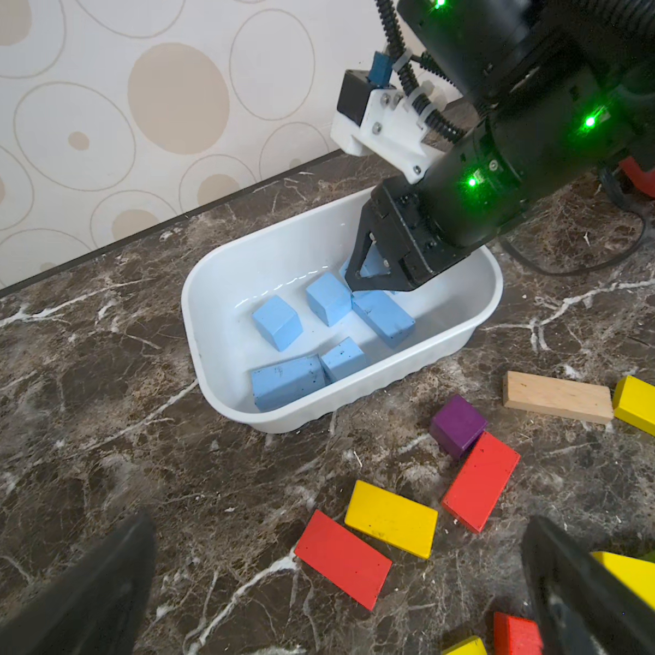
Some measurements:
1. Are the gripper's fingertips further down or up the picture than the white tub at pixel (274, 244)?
Down
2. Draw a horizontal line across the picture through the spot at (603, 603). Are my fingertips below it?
No
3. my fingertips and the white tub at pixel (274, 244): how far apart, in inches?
Around 11 in
